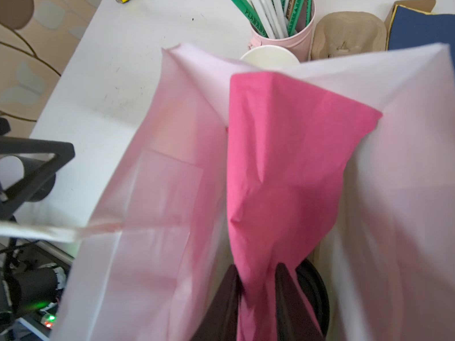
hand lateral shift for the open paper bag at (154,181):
left by 5.3 centimetres
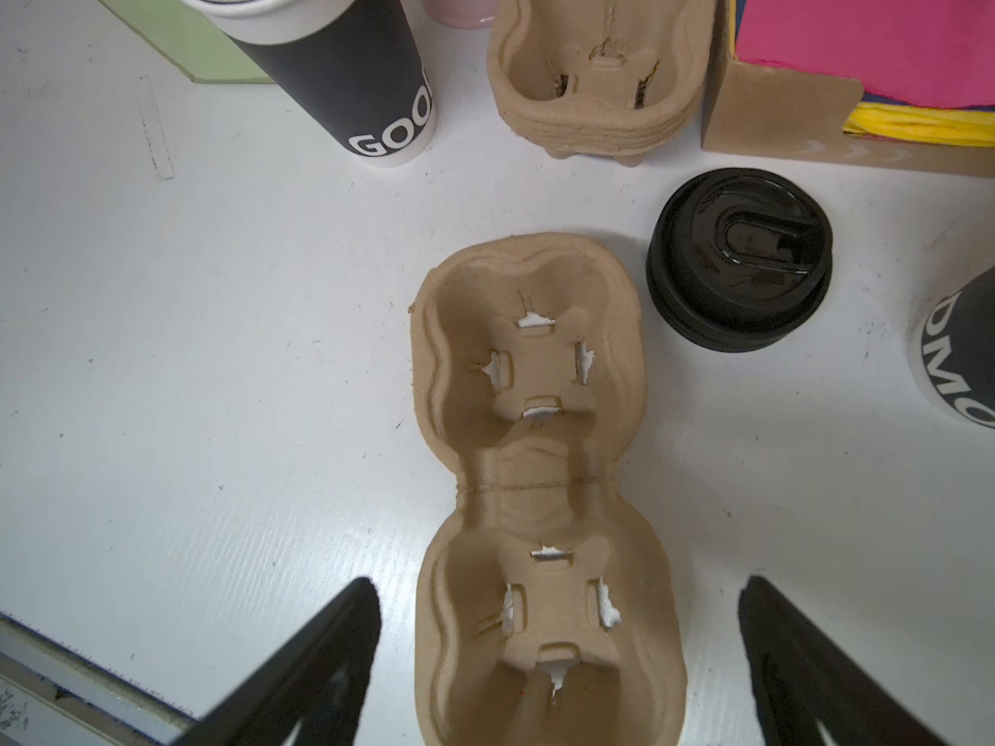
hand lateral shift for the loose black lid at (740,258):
right by 8.9 centimetres
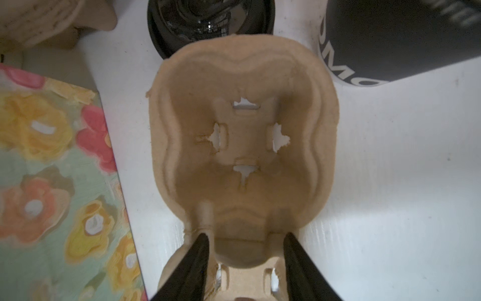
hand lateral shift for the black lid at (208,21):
left by 2.3 centimetres
